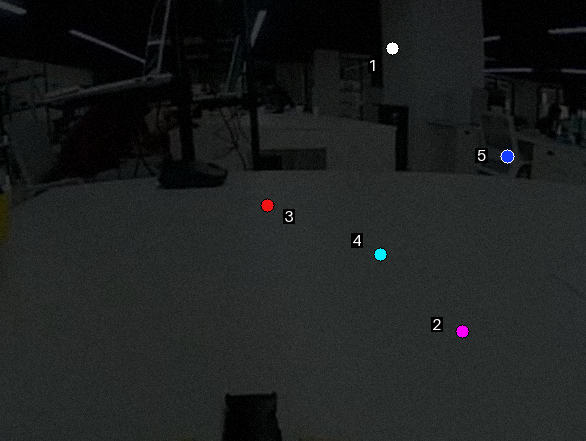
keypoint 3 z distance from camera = 0.450 m.
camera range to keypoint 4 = 0.305 m.
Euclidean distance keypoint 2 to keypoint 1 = 5.483 m.
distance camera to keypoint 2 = 0.196 m.
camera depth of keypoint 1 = 4.958 m.
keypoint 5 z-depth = 2.820 m.
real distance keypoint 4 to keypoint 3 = 0.180 m.
